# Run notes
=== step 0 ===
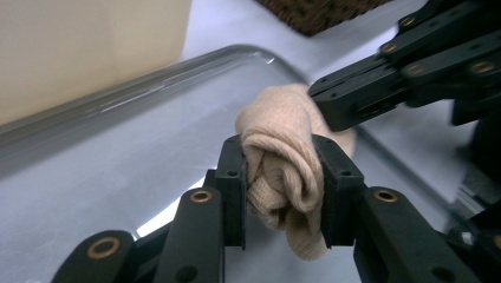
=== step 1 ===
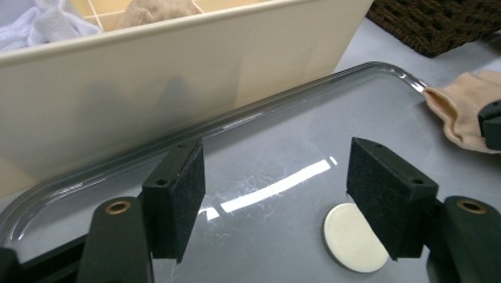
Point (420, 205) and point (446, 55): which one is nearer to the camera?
point (420, 205)
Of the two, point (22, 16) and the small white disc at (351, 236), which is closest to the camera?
point (22, 16)
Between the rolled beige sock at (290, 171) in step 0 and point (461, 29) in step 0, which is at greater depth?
point (461, 29) in step 0
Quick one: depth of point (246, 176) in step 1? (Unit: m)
0.149 meters
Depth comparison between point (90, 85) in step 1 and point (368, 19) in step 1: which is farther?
point (368, 19) in step 1
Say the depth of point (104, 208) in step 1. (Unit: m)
0.063 meters
